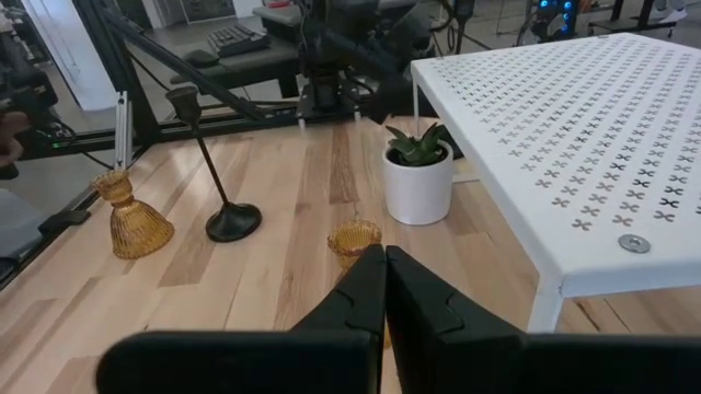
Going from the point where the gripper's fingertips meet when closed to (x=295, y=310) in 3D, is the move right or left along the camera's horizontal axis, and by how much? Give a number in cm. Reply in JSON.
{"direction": "left", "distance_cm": 6.0}

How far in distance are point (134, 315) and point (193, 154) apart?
36.2 centimetres

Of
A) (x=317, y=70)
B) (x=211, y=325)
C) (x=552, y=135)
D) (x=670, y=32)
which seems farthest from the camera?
(x=670, y=32)

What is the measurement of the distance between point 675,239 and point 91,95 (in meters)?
4.518

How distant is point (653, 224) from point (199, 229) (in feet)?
1.405

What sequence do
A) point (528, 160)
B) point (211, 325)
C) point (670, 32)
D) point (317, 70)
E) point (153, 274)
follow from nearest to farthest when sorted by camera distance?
1. point (528, 160)
2. point (211, 325)
3. point (153, 274)
4. point (317, 70)
5. point (670, 32)

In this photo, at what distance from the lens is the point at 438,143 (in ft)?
1.267

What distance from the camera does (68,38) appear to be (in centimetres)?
330.3

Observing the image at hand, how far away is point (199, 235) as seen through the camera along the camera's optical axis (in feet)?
1.402

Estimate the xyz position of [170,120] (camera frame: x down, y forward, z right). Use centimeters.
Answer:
(-15.9, 72.0, -36.6)

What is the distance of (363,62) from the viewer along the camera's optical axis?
1.586ft

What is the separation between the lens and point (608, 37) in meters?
0.367

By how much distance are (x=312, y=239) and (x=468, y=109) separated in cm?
21.8

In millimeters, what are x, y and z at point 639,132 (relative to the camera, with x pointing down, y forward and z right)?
(-37, 198, 161)

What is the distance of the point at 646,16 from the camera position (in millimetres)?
3601

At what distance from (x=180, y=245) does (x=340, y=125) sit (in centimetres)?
36.1

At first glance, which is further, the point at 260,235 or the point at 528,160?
the point at 260,235

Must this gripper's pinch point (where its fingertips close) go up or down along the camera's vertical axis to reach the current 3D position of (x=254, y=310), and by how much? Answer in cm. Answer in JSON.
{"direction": "down", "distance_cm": 8.2}

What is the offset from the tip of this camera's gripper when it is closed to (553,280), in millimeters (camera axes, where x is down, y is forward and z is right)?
(12, 22, 65)

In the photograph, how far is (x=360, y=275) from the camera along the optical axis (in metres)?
0.082

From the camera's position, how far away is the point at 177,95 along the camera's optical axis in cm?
34.2

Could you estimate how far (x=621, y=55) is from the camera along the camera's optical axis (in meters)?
0.315

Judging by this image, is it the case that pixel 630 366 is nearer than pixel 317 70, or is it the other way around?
pixel 630 366

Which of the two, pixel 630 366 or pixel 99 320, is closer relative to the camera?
pixel 630 366

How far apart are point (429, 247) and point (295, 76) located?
0.777 metres

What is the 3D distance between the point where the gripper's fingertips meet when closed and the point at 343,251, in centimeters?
13.6

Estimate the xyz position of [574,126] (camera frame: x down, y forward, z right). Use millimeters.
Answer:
(-44, 214, 135)
